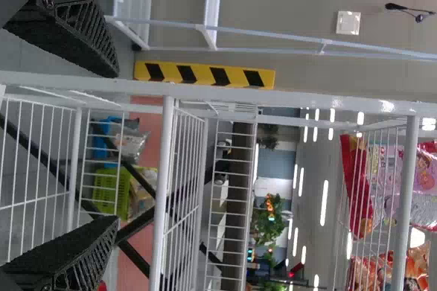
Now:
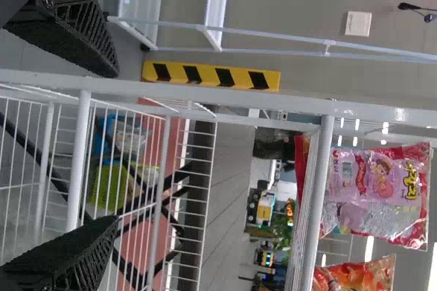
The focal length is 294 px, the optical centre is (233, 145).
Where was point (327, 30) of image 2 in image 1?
[319, 29]
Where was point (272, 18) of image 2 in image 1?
[263, 17]
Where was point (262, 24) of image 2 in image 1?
[253, 23]
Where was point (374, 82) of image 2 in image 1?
[363, 80]
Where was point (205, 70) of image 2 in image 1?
[200, 69]
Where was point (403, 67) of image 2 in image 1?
[391, 65]
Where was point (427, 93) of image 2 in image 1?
[415, 90]
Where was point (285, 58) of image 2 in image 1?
[276, 57]
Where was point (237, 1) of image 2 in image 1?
[228, 0]
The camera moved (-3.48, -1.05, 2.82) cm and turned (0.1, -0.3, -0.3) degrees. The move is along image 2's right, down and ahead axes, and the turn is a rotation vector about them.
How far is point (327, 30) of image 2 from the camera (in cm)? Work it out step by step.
Same point in image 1: (319, 29)
Lens distortion: small
Without the rotation = (319, 29) rotated by (-0.1, 0.3, 0.3) degrees = (321, 30)
Disparity in x = 321 - 327 = -6 px, too small to triangulate
Depth ~ 152.4 cm
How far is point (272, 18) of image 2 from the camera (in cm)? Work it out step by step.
Same point in image 1: (263, 17)
Lens distortion: small
Without the rotation = (263, 17) rotated by (-0.1, 0.3, 0.3) degrees = (265, 18)
Disparity in x = 265 - 272 = -7 px, too small to triangulate
Depth ~ 158.2 cm
